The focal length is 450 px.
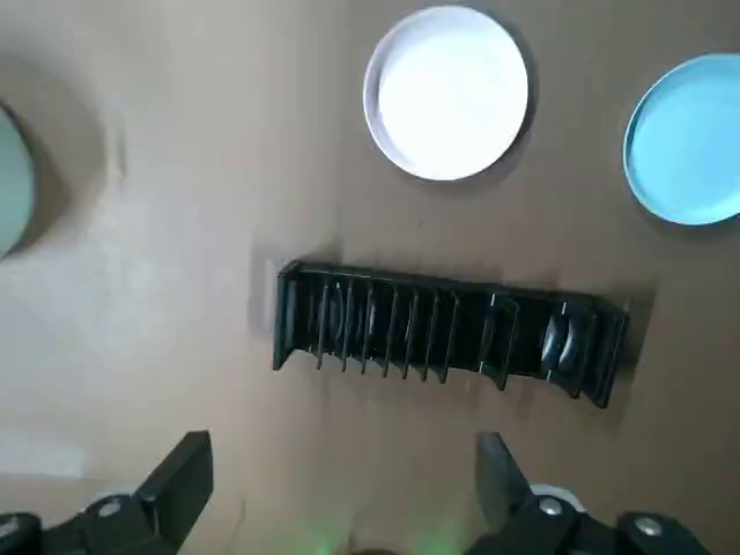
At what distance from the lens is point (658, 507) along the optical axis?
0.64 meters

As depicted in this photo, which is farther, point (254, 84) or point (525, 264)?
point (525, 264)

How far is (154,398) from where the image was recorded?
0.63 meters

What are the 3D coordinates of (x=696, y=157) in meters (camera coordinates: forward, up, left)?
(0.526, 0.144, -0.386)

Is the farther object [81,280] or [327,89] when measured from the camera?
[81,280]

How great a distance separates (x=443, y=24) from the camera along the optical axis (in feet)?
1.64

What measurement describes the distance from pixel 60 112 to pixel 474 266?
0.55m

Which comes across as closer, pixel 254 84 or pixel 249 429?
pixel 254 84

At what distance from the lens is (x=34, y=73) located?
1.760ft

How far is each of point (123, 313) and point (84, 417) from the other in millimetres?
178

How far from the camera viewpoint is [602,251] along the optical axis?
0.56 meters

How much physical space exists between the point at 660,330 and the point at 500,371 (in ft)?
0.72

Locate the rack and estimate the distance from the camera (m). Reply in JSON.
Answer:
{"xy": [444, 337], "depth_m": 0.562}

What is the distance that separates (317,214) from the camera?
1.845ft

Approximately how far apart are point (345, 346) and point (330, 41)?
0.36 m

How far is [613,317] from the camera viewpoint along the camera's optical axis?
0.51 m

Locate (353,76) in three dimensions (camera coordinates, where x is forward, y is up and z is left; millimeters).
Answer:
(523, 237, 21)

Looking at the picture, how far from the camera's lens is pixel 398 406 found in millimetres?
620
